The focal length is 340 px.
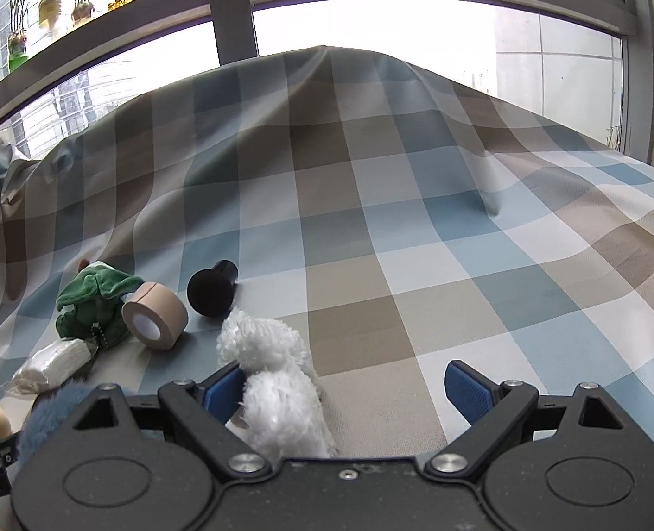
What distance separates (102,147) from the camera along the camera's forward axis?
395mm

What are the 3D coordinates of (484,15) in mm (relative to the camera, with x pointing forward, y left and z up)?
(634, -378, 637)

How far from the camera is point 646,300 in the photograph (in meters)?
0.174

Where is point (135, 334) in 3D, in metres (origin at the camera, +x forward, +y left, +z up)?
(0.236, 0.149, -0.052)

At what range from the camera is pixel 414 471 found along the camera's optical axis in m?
0.052

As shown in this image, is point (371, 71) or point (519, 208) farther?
point (371, 71)

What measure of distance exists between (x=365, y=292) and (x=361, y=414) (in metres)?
0.106

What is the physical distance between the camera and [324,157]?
1.217 ft

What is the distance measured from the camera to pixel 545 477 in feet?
0.139

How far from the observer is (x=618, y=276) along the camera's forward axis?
20.2 cm

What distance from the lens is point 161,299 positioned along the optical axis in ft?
0.738

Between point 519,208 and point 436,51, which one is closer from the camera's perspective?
point 519,208

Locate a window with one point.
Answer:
(388, 26)

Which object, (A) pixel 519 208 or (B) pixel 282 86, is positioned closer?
(A) pixel 519 208

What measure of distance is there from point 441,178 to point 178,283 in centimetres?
28.8

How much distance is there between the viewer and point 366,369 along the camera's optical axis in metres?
0.194

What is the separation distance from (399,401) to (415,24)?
31.49 inches

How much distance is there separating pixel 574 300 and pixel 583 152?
0.318 meters
